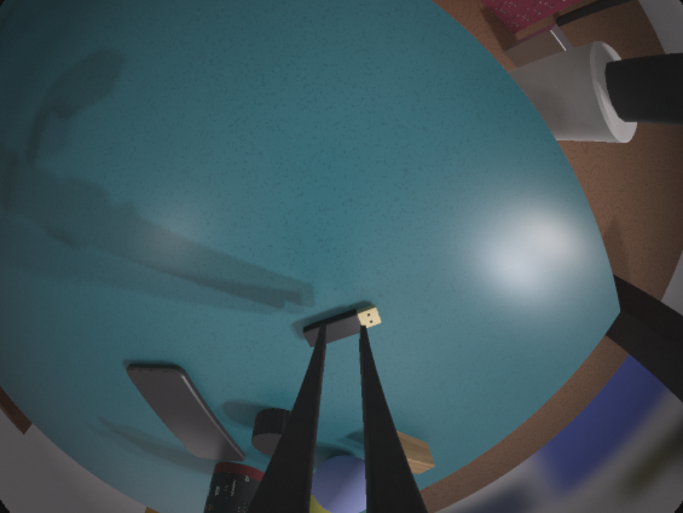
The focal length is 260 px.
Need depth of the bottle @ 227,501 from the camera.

~170 millimetres

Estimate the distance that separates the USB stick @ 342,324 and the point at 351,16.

~178 millimetres

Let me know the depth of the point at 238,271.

~144 millimetres

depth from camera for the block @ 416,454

~192 millimetres

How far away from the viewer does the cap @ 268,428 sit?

~164 millimetres

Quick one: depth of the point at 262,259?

~143 millimetres

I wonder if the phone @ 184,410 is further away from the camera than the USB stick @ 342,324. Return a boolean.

True

